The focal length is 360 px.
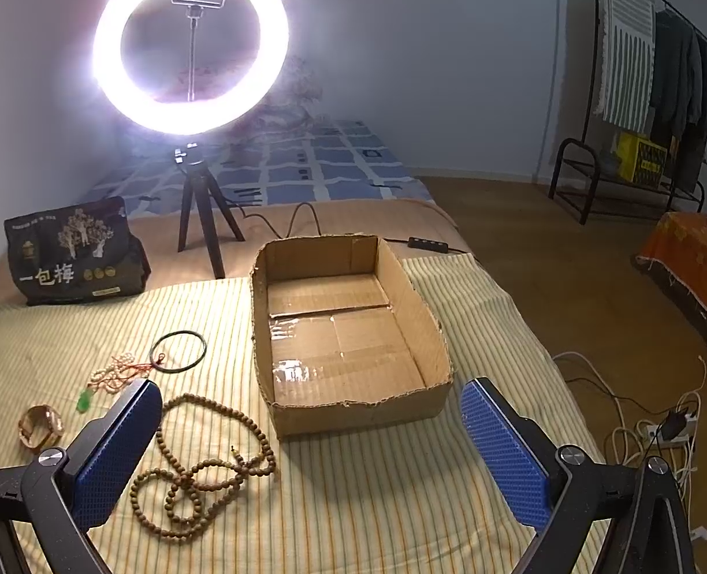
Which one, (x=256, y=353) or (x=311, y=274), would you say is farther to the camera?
(x=311, y=274)

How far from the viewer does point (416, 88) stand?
5.127ft

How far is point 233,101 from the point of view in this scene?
40.6cm

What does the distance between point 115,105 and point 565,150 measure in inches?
83.65

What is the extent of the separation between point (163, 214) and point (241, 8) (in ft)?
1.557

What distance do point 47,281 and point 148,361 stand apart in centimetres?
24.0

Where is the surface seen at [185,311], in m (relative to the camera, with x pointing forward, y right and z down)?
(0.428, -0.219, 0.033)

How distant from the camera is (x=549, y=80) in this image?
5.133 ft

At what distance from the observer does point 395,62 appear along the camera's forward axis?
1468mm

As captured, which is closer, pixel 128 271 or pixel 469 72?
pixel 128 271

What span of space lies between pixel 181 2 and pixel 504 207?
160.0 cm

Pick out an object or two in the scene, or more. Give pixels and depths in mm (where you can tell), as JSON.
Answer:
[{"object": "clothes rack", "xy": [648, 67]}, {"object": "bead necklace", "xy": [204, 465]}, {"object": "box", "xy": [348, 332], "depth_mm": 411}, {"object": "watch", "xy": [40, 426], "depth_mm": 252}]

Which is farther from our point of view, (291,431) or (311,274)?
(311,274)

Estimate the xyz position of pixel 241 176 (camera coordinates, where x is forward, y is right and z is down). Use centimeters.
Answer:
(88.6, -29.7, -29.5)

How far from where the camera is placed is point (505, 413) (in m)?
0.089

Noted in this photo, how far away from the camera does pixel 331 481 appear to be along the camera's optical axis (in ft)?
0.889

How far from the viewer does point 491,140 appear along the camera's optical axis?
5.813 ft

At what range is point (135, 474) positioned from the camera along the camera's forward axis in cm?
24.5
